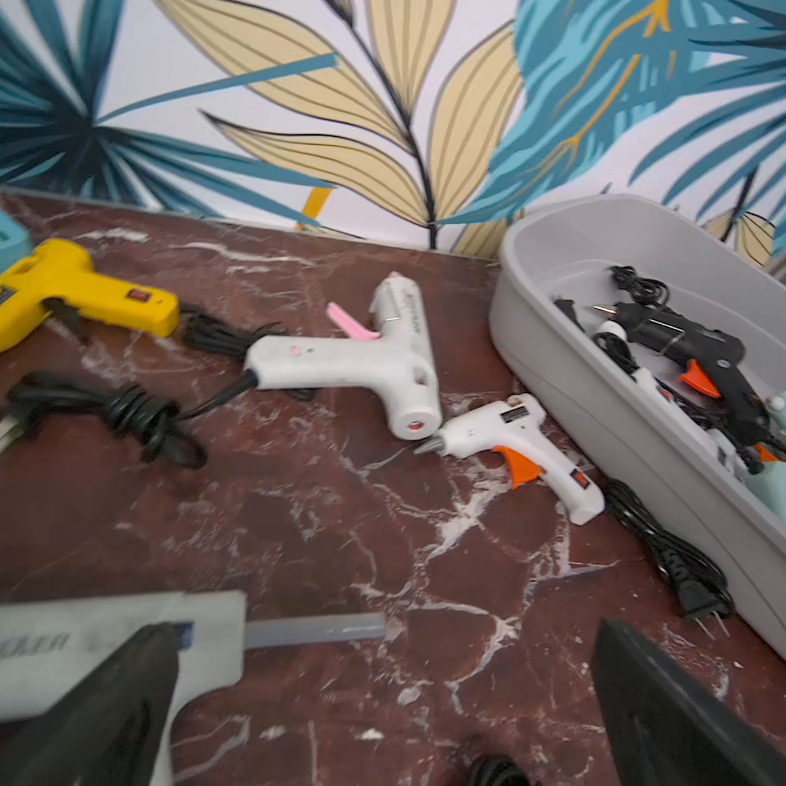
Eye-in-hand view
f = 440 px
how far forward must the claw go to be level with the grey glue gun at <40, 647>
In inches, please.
2.3 inches or so.
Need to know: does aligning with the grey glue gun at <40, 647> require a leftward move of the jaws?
Yes.
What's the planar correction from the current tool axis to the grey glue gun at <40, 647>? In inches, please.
Move 5.7 inches to the left and 3.5 inches down.
